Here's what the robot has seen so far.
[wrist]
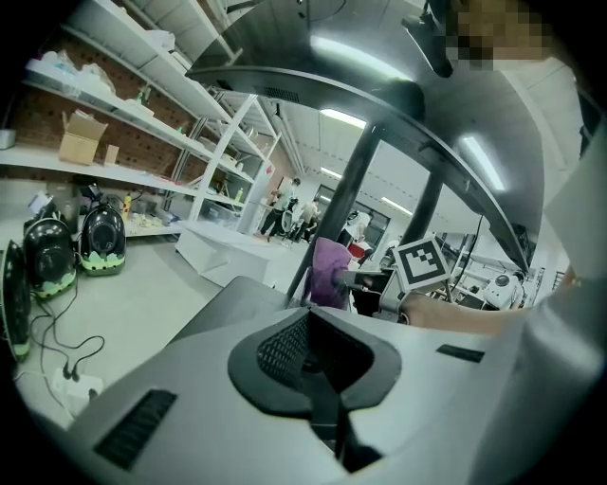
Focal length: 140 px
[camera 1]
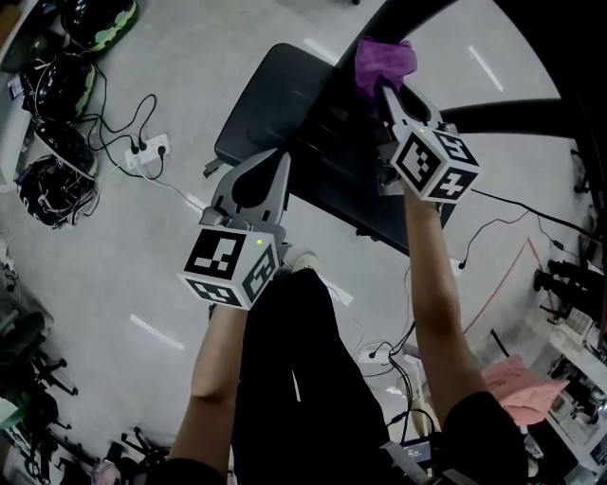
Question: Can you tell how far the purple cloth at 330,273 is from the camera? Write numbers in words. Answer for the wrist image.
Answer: twenty-seven centimetres

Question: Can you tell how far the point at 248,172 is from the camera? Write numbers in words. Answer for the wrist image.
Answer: two hundred twenty-six centimetres

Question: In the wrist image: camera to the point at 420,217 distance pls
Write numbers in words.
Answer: thirty centimetres

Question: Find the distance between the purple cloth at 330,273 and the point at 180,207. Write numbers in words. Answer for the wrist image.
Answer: two hundred thirty-one centimetres

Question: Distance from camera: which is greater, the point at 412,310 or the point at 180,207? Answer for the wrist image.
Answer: the point at 180,207

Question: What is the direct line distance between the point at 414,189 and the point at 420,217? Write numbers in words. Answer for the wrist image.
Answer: four hundred twenty centimetres

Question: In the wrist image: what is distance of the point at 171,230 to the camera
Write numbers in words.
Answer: one hundred thirteen centimetres

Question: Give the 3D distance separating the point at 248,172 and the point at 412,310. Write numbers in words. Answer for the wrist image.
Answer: two hundred seventy centimetres

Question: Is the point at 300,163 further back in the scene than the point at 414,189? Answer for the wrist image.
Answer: yes

